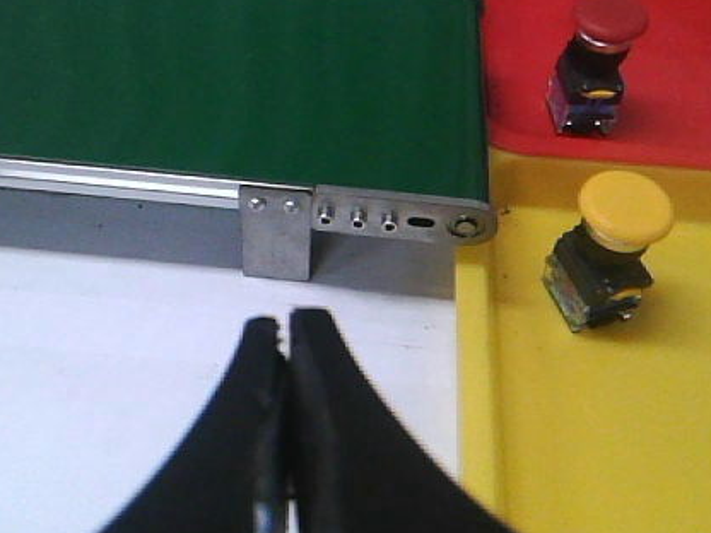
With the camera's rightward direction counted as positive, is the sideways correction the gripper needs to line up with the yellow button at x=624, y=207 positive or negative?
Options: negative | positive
positive
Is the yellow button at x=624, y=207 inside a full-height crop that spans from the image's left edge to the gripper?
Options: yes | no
no
